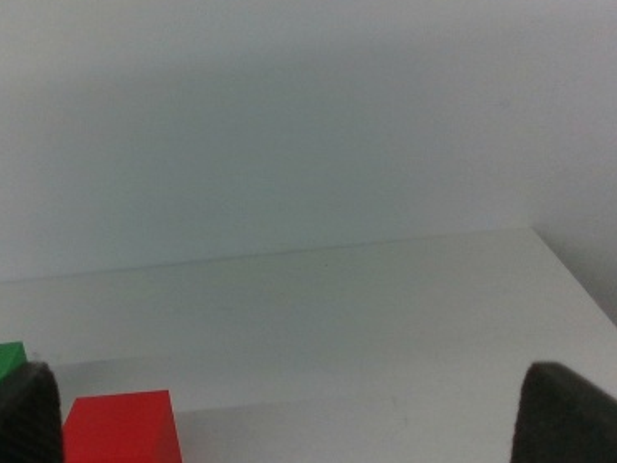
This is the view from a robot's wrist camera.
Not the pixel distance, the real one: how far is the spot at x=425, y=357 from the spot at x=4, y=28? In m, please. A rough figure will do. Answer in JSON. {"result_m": 0.40}
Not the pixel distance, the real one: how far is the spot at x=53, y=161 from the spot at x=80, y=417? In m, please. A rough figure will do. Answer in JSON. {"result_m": 0.30}
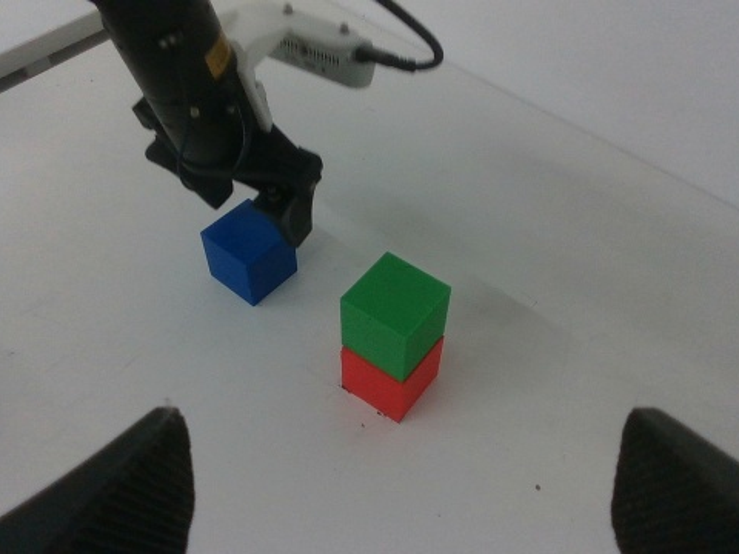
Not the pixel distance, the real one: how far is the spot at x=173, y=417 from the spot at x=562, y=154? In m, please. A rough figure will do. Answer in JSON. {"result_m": 0.62}
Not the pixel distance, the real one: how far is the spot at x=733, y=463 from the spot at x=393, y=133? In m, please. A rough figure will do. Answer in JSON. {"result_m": 0.61}
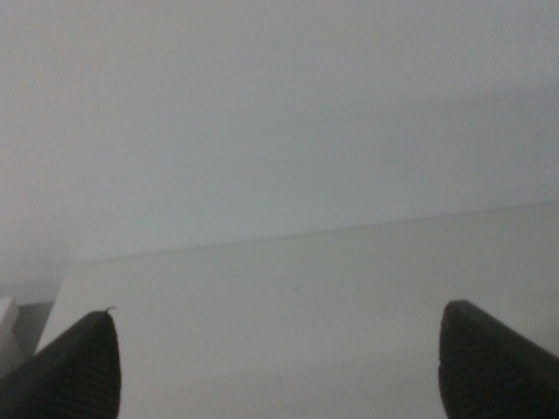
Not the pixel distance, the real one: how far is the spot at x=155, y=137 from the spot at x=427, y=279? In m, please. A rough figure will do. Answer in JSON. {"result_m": 0.35}
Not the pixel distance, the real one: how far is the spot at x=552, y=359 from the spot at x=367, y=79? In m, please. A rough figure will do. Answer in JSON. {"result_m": 0.56}
